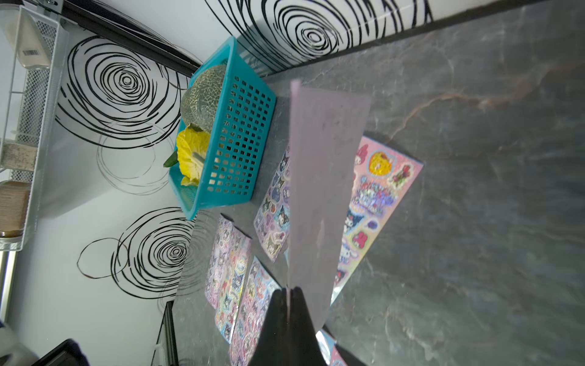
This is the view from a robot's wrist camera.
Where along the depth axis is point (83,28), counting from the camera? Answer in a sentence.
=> It's roughly 47.5 centimeters from the lens.
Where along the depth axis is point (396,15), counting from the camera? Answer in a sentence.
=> It's roughly 21.1 centimeters from the lens.
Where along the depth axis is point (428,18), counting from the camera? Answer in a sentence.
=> It's roughly 19.7 centimeters from the lens.
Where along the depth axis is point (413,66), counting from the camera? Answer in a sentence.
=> It's roughly 18.5 centimeters from the lens.
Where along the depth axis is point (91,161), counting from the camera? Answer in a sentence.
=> It's roughly 54.1 centimeters from the lens.
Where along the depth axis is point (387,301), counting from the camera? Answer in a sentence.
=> It's roughly 16.8 centimeters from the lens.
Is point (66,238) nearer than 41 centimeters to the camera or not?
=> No.
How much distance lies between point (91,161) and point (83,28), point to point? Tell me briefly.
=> approx 29.2 centimeters
